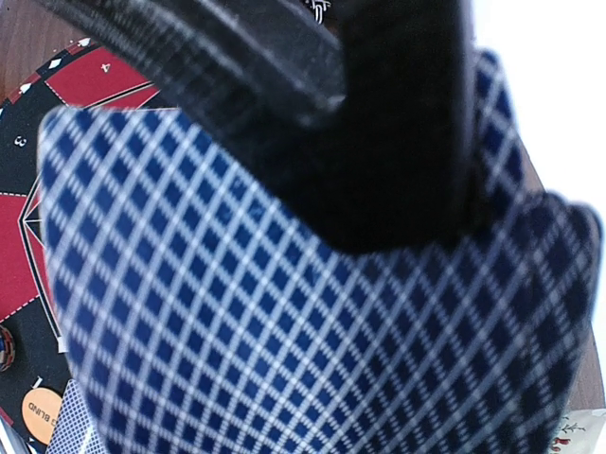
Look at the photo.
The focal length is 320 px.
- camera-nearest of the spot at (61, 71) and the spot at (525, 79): the spot at (61, 71)
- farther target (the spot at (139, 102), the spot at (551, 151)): the spot at (551, 151)
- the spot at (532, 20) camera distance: 13.2 inches
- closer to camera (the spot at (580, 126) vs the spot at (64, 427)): the spot at (64, 427)
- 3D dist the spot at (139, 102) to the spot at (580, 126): 22.1 inches
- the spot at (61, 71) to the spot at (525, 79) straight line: 24.6 inches
